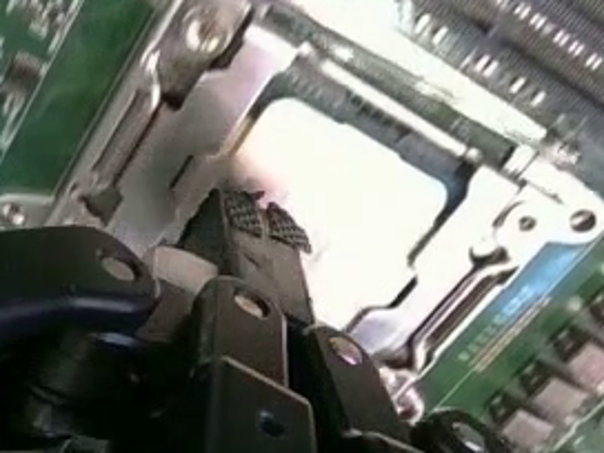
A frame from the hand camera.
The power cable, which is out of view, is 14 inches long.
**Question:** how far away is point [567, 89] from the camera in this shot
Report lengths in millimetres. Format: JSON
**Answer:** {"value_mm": 163}

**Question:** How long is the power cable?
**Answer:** 14 inches

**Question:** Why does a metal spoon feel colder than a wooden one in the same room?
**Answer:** Metal conducts heat away from your hand faster than wood does.

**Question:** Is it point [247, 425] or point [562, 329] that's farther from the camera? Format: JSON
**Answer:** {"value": "point [562, 329]"}

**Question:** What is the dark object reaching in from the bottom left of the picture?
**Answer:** A robot gripper

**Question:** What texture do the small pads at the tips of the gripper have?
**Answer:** They have a bumpy, crosshatched grip texture.

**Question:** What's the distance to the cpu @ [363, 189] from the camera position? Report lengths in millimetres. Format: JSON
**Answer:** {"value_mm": 161}

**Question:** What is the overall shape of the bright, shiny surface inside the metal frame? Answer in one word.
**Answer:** Square

